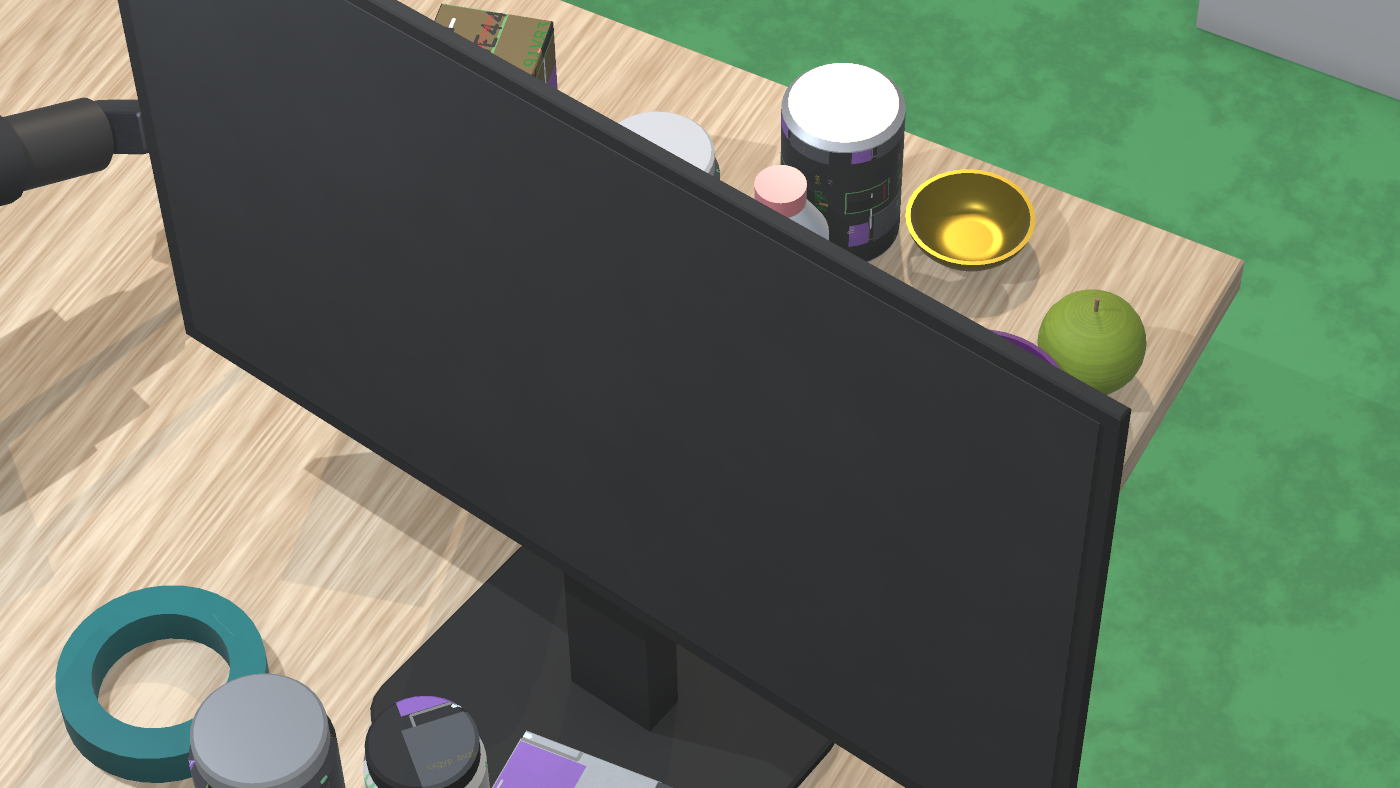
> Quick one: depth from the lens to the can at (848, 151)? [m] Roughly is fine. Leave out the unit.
1.9
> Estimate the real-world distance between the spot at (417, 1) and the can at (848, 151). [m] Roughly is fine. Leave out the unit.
0.4
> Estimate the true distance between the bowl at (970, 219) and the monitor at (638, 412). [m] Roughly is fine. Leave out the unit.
0.5
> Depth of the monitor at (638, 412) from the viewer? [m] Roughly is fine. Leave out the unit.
1.5
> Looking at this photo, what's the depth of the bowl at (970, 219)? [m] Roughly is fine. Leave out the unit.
2.0
